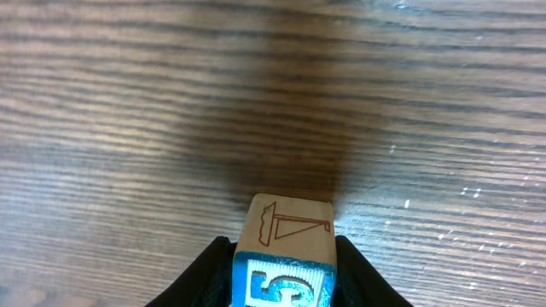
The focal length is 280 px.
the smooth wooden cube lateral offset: Right: 0.4 centimetres.
